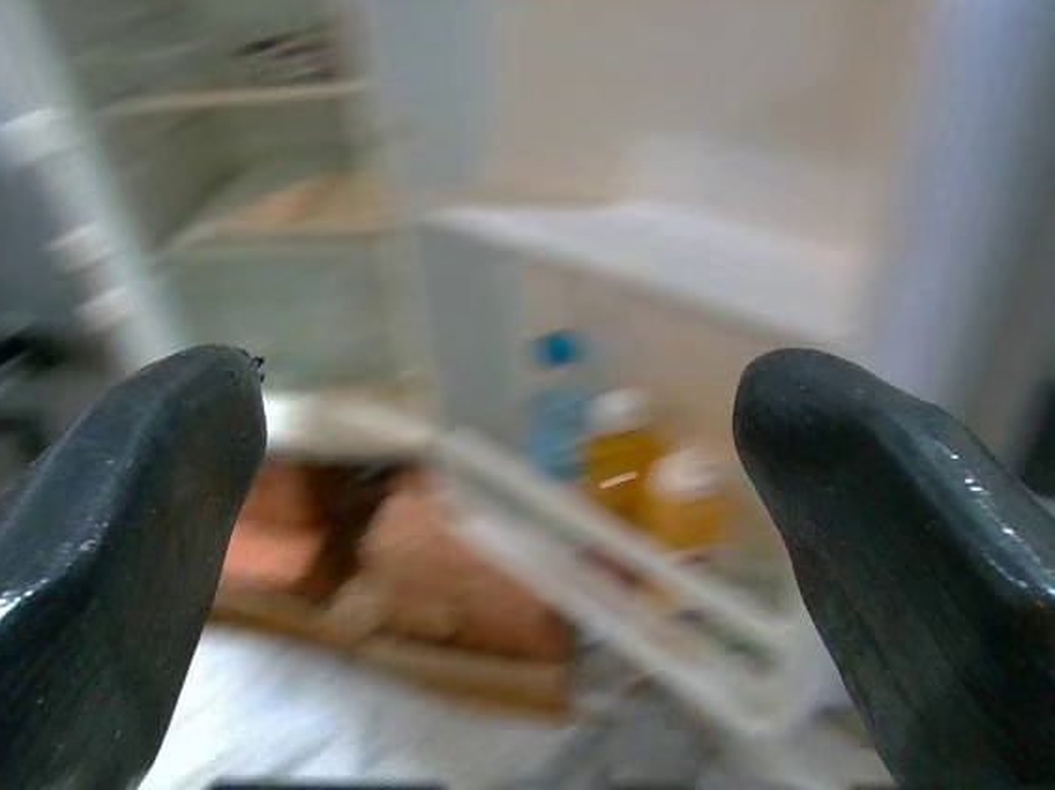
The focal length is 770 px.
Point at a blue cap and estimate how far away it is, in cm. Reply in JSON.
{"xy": [557, 349], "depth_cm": 58.4}
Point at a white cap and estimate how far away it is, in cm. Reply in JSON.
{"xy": [619, 410], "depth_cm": 54.2}
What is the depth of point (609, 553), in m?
0.582
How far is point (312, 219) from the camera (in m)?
0.874
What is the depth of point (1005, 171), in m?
0.302
